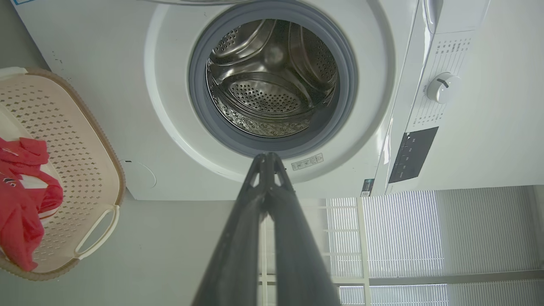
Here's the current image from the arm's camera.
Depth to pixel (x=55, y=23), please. Roughly 36.7 centimetres.
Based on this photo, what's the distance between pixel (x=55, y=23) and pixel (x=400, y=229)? Around 233.4 centimetres, point to point.
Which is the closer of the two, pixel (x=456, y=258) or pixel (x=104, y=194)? Closer: pixel (x=104, y=194)
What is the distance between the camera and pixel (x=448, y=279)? It's roughly 164.7 centimetres from the lens.
